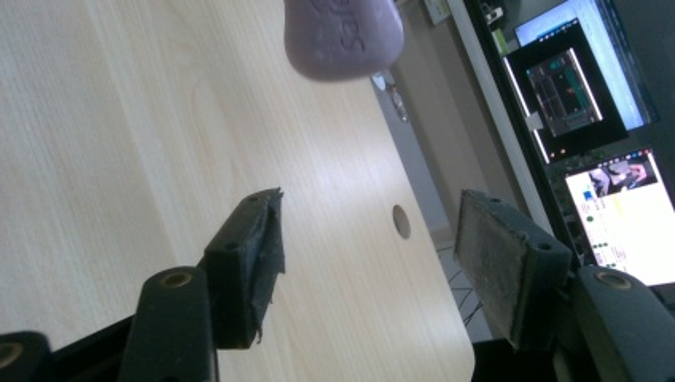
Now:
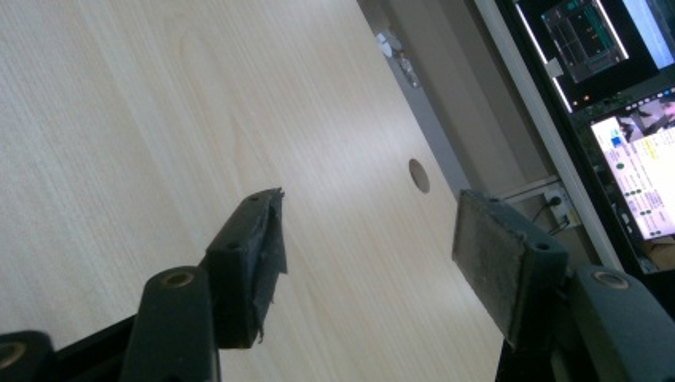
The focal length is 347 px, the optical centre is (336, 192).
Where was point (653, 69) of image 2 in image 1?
[623, 131]
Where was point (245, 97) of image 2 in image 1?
[246, 143]
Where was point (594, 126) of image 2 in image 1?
[568, 179]
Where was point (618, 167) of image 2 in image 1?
[588, 220]
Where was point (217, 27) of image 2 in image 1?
[226, 75]
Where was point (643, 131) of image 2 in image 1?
[612, 188]
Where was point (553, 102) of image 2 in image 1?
[530, 152]
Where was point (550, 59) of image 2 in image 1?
[532, 112]
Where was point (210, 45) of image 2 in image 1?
[219, 92]
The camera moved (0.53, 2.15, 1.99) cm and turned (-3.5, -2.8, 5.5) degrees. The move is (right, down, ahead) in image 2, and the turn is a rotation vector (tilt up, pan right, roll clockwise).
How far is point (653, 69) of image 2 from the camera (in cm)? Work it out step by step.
In image 1: (623, 131)
Lens distortion: small
Without the rotation = (623, 131) rotated by (3.5, 2.8, -5.5) degrees = (649, 76)
Disparity in y = 76 − 69 = 7 px, too small to triangulate
Depth ≈ 129.2 cm
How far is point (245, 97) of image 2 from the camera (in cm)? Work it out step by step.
In image 1: (246, 143)
Lens distortion: small
Without the rotation = (246, 143) rotated by (3.5, 2.8, -5.5) degrees = (258, 130)
Disparity in y = 130 − 97 = 33 px
Pixels from centre = 130 − 192 = -62 px
Depth = (focal length × move down − pixels from centre × move ahead) / disparity = (347 × 2.15 − (-62) × 1.99) / 33 = (746.05 − (-123.38)) / 33 = 869.43 / 33 = 26.3 cm
